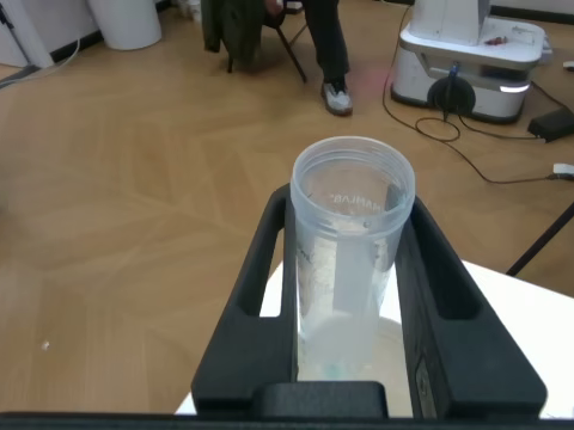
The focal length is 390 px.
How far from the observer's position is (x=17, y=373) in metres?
1.008

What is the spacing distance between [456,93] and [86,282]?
5.127ft

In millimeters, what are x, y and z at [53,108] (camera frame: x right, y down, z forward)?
(-1141, -524, 1937)

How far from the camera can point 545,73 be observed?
1.936 metres

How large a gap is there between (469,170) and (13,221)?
167.1 centimetres

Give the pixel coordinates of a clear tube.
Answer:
[349,258]

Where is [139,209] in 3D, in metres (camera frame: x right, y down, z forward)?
(-0.523, -0.019, 1.403)

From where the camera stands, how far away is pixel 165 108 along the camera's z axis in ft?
6.168

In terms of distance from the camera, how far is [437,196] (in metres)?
1.354

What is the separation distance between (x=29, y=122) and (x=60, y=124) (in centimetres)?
16.5

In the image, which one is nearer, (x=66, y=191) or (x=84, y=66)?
(x=66, y=191)

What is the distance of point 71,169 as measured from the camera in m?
1.591

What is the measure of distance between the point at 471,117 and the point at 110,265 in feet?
5.089

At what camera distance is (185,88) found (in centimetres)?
200.2

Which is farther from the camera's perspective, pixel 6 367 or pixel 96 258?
pixel 96 258

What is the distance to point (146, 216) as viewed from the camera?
137.6cm

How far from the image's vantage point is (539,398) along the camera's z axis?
2.69 inches

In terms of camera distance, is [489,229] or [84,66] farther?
[84,66]
